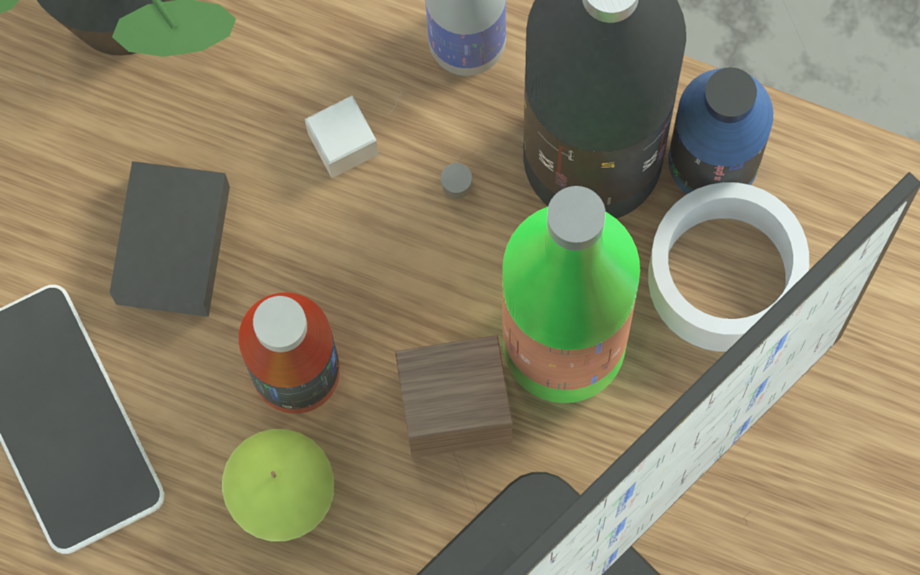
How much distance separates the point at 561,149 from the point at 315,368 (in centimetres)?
19.2

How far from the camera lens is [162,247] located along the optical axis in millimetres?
1725

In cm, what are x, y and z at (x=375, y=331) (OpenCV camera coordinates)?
(-5.2, 2.7, 174.2)

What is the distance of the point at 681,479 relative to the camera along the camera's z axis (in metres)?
1.478

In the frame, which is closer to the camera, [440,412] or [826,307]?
[826,307]

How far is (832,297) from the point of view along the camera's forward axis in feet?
4.471

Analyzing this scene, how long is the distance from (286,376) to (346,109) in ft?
0.642

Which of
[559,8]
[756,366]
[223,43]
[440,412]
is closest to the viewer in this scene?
[756,366]

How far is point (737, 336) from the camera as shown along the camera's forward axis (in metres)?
1.694

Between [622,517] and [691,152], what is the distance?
14.07 inches

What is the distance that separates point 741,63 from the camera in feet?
8.845

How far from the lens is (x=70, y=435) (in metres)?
1.721

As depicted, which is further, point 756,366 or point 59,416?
point 59,416

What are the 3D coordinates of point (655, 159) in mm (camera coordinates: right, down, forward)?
(117, -76, 1680)

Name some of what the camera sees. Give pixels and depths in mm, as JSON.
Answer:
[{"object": "block", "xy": [169, 238], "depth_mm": 1726}, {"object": "bottle", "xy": [290, 352], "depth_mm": 1622}]

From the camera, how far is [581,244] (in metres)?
1.449

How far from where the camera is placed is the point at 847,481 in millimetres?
1715

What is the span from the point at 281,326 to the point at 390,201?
0.182 m
